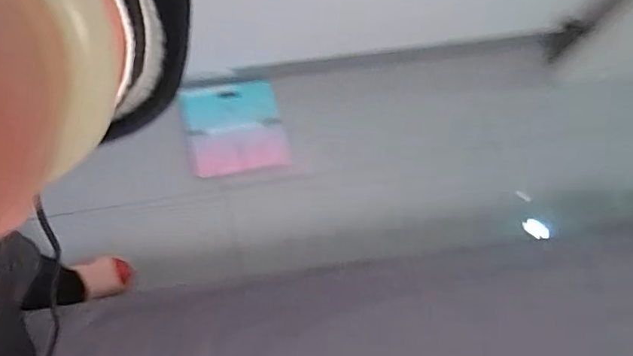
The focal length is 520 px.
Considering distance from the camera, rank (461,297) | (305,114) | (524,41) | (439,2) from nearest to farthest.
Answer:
(461,297), (439,2), (305,114), (524,41)

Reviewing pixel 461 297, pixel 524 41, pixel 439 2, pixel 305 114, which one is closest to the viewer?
pixel 461 297

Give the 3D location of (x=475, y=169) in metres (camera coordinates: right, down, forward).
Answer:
(0.436, -0.030, 1.547)

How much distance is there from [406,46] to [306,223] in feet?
1.803

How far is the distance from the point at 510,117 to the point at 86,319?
4.344 ft

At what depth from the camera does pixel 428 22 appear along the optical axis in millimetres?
1331

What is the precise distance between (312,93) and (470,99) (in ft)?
1.579

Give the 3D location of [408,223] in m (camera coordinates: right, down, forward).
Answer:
(0.232, 0.115, 1.428)

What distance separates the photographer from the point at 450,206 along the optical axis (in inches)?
58.45

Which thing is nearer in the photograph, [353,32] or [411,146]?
[353,32]

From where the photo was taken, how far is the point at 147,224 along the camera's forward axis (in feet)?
4.023

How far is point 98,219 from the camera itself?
1.179m

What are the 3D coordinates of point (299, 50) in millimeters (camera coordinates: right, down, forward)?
(-46, -342, 1357)

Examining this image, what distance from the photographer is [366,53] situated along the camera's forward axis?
1448 millimetres

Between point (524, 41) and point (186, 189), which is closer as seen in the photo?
point (186, 189)

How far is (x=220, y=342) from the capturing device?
70.1cm

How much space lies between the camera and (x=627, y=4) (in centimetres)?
142.9

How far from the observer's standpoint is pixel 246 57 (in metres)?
1.329

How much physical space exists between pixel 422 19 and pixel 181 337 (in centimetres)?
97.7

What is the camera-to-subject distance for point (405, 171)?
1490 millimetres

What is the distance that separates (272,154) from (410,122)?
438 millimetres

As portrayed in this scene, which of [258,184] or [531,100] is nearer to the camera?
[258,184]

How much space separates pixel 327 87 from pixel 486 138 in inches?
19.13
